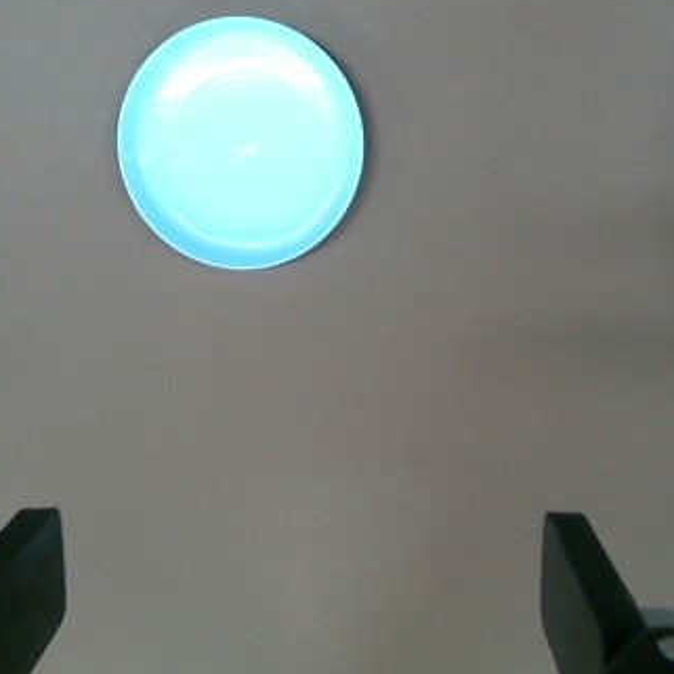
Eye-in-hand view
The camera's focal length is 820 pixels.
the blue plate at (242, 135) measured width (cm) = 18.4
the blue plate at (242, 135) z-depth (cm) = 61.2
